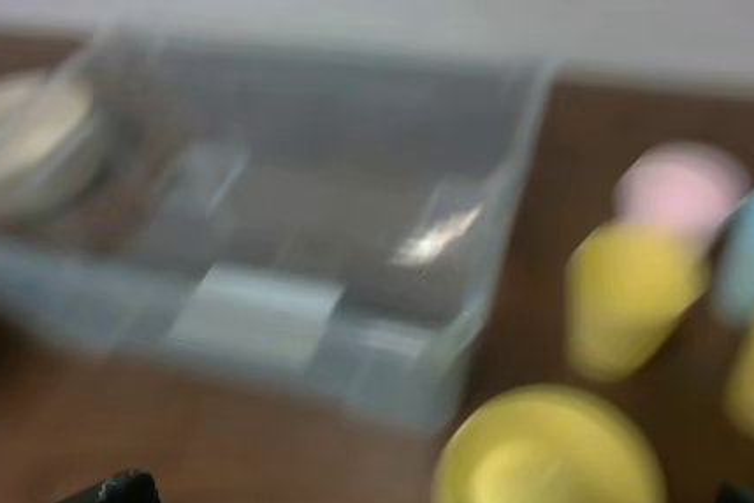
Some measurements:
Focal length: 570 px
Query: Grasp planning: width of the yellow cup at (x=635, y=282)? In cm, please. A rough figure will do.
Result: About 8 centimeters.
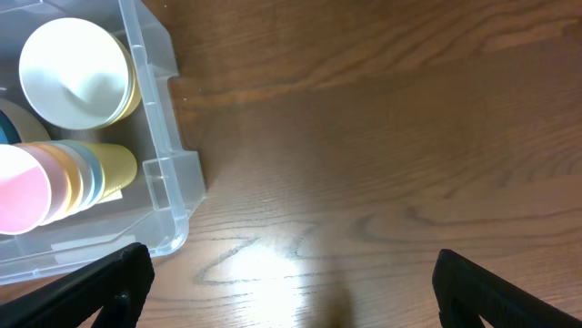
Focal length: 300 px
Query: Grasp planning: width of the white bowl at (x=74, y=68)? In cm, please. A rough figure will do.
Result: About 11 centimeters.
